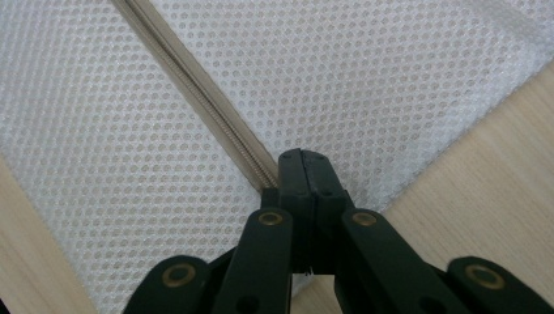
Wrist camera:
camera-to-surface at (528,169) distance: 0.114 m
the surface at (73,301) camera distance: 0.115 m
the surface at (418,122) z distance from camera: 0.117 m
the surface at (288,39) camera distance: 0.124 m
